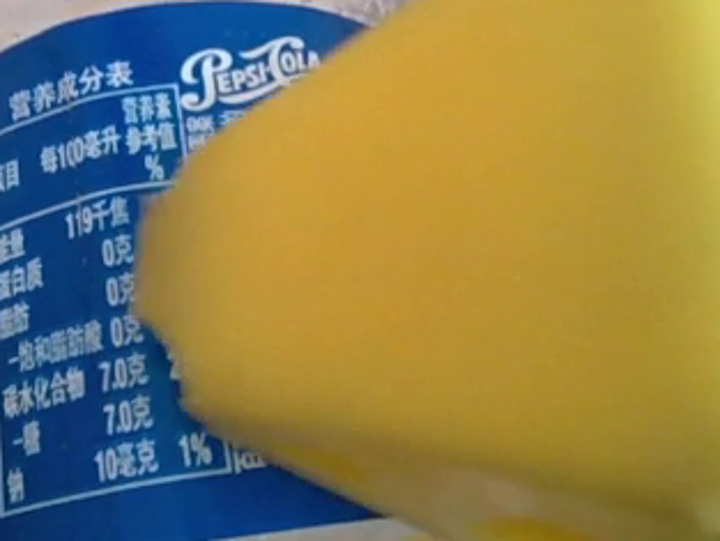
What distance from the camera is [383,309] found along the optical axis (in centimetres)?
4.3

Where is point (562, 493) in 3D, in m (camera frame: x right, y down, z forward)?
(0.008, 0.009, 0.037)

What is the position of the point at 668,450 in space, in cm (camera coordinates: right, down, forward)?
(1.1, 0.7, 3.4)

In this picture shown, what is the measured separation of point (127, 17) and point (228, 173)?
0.025 meters

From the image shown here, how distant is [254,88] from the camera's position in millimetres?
71

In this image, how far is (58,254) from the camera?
2.60 inches

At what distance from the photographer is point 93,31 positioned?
70 mm

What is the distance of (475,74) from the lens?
0.044m

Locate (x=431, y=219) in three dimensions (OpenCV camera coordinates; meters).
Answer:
(0.003, -0.002, 0.043)

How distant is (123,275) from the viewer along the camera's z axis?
0.065m

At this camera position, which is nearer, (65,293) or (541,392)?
(541,392)

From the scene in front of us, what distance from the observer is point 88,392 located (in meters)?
0.062

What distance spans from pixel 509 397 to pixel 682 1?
18mm

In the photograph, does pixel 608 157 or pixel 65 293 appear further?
pixel 65 293

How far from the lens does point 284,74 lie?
0.072m

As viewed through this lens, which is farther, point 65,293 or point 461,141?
point 65,293

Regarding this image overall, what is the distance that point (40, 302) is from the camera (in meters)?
0.065

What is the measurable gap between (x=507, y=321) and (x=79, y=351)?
3.6 centimetres
